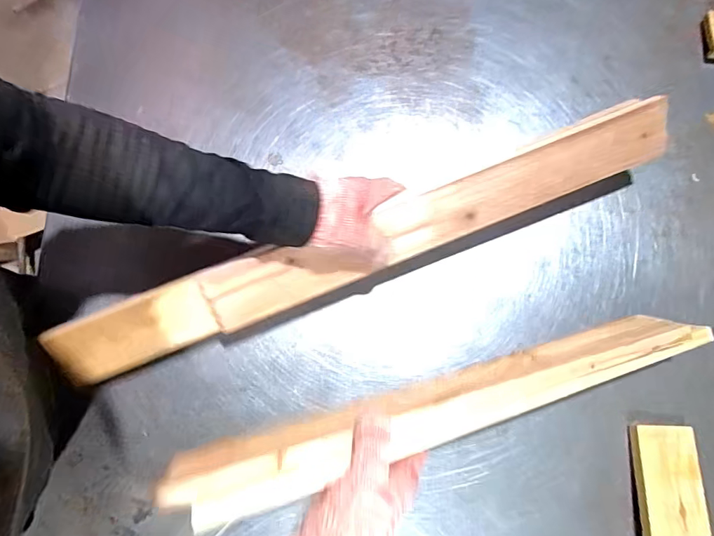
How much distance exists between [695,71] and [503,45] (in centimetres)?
22.5

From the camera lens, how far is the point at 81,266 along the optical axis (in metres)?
0.514

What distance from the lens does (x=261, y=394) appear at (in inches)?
18.07

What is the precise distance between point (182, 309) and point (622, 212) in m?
0.488

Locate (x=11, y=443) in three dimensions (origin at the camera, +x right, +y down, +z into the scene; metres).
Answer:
(-0.154, 0.078, 0.195)

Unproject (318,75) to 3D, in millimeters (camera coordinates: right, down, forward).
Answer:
(-47, -236, 536)

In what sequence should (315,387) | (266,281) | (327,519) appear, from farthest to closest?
(315,387) > (266,281) > (327,519)

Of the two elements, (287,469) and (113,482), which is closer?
(287,469)

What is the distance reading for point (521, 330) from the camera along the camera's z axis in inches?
18.84

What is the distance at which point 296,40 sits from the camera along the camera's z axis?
0.547 metres

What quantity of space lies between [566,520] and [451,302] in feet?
0.799

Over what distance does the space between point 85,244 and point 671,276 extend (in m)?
0.662

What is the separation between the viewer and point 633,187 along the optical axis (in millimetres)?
501

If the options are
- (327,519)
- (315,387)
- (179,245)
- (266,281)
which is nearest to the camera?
(327,519)

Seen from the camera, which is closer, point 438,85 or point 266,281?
point 266,281

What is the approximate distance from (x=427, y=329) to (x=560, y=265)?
16.6cm

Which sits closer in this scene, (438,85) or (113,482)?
(113,482)

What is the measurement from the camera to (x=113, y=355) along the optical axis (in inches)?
16.56

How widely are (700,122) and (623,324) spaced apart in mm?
274

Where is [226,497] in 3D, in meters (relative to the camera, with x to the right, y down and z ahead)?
(-0.102, 0.179, 0.340)

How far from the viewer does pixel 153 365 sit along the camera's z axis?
0.459 m

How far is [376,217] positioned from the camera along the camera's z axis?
41.2cm

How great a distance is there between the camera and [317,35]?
1.757 ft
